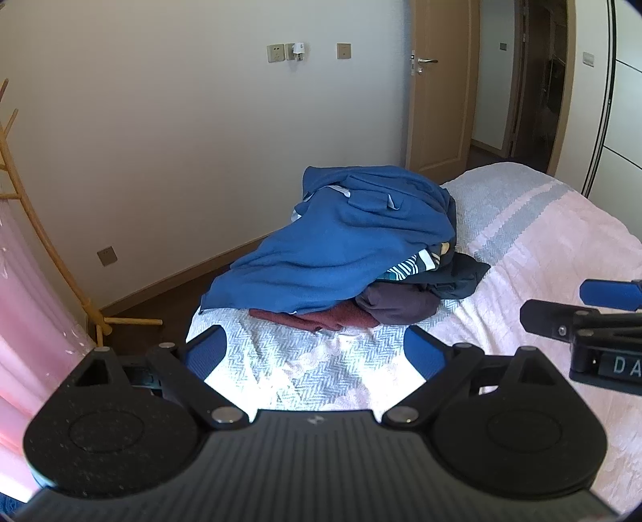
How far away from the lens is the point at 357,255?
0.493m

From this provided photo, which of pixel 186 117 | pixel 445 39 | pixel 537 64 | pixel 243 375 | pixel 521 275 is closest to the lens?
pixel 243 375

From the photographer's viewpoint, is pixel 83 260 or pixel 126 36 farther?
pixel 83 260

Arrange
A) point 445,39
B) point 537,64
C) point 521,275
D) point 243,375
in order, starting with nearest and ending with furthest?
1. point 243,375
2. point 521,275
3. point 445,39
4. point 537,64

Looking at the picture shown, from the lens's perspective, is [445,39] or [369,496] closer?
[369,496]

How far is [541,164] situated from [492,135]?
664 millimetres

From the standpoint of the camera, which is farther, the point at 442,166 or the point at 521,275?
the point at 442,166

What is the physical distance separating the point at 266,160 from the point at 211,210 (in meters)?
0.330

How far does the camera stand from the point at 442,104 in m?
1.563

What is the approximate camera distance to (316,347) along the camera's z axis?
0.475 metres

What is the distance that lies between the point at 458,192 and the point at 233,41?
989 millimetres

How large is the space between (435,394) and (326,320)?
0.434 meters

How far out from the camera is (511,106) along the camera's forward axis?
2.033 metres

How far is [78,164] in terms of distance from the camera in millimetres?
816

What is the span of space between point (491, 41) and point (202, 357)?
3.035 metres

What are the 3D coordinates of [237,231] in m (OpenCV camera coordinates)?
(-0.369, -0.114, 1.386)

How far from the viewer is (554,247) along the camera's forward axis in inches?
23.44

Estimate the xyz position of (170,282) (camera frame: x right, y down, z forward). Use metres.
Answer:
(-0.684, 0.126, 1.298)

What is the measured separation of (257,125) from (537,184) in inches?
44.10

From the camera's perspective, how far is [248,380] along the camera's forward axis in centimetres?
43.3

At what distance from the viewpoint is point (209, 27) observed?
0.829m

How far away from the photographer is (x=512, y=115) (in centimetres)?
208.8

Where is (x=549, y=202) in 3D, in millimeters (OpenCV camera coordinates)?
(741, -168, 721)
